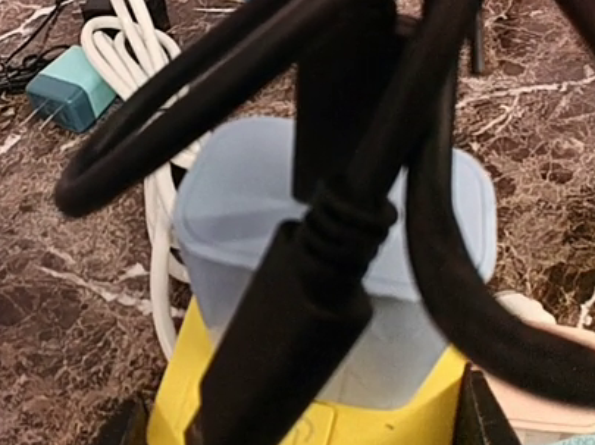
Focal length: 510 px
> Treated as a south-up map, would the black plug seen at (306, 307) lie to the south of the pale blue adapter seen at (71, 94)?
no
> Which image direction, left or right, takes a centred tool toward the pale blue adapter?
left
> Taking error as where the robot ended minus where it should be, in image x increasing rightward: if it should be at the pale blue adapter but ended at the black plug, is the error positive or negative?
positive
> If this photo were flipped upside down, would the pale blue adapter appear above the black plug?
no
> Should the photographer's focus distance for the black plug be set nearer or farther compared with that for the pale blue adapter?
nearer
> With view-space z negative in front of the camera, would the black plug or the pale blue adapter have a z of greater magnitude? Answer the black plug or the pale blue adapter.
the pale blue adapter
